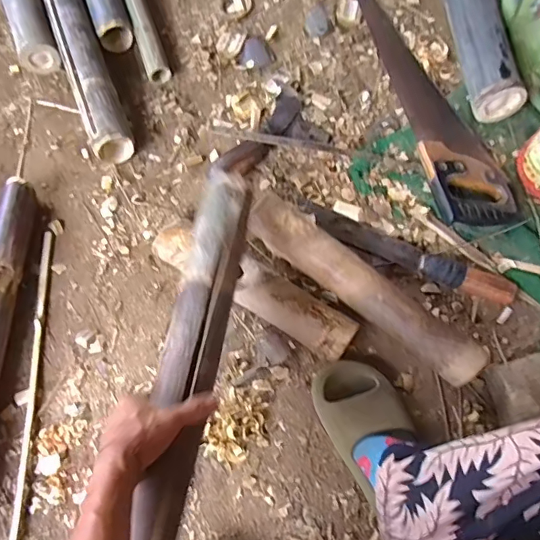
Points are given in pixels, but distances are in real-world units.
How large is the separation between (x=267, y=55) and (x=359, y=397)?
1.961 feet

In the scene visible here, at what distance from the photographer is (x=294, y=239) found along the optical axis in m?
0.694

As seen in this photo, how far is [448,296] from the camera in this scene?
0.737 m

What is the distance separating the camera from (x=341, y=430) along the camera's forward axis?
0.613 meters

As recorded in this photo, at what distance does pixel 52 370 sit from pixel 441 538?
21.75 inches

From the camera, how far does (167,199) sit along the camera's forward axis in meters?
0.774

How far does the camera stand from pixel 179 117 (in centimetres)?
82.9

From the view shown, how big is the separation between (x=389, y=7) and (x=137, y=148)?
50.9cm

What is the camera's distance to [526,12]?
0.853m

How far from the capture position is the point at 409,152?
2.629ft

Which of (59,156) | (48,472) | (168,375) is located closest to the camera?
(168,375)

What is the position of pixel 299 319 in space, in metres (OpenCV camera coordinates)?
(0.040, 0.074, 0.673)

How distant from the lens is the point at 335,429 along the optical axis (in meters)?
0.621

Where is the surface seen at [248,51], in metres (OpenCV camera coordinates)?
(-0.040, -0.360, 0.875)

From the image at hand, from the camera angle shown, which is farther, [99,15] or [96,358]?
[99,15]

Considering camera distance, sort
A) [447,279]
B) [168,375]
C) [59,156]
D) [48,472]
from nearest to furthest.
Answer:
[168,375] → [48,472] → [447,279] → [59,156]

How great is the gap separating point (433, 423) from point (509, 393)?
4.16 inches

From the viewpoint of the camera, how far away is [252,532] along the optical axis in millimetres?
603

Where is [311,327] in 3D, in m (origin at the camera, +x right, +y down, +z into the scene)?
(0.057, 0.085, 0.671)

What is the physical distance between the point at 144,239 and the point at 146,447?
0.396m

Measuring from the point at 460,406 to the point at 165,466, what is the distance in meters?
0.436

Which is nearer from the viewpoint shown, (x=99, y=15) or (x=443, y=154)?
(x=443, y=154)

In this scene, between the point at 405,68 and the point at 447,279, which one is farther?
the point at 405,68
